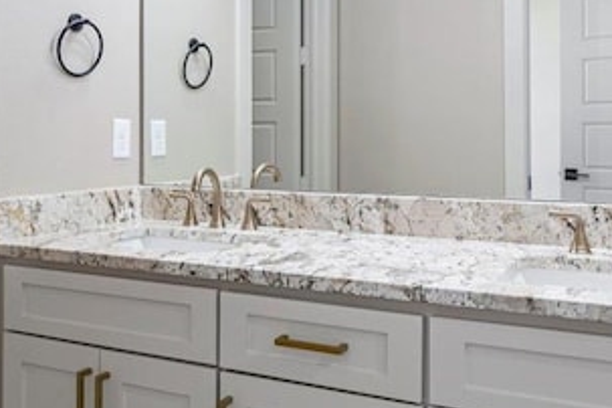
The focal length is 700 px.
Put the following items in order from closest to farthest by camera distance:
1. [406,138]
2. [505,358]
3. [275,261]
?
[505,358] < [275,261] < [406,138]

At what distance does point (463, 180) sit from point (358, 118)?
0.34 metres

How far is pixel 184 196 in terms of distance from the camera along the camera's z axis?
2089 mm

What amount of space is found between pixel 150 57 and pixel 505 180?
1133 millimetres

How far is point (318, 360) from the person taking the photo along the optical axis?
131 cm

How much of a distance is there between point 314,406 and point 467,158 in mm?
761

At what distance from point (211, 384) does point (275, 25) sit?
3.52ft

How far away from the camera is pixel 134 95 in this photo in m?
2.12

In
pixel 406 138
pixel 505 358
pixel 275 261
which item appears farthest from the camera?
pixel 406 138

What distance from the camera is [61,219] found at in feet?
6.14

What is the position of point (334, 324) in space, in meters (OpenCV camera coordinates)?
(0.05, 0.22, 1.29)

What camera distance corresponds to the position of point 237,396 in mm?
1398

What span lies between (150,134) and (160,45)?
276 millimetres

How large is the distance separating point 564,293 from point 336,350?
41 centimetres

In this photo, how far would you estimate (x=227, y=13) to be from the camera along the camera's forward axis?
2.11 metres

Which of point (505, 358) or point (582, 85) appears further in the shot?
point (582, 85)

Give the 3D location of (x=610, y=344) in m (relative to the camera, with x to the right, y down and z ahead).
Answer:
(0.47, 0.21, 1.08)

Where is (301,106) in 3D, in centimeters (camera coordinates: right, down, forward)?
(-1, -29, 200)

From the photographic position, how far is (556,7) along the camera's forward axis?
1610 millimetres

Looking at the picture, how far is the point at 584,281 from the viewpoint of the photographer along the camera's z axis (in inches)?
55.7

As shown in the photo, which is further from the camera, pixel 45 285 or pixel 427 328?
pixel 45 285

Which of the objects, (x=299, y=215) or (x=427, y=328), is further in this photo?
(x=299, y=215)

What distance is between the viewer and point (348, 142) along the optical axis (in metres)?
1.91
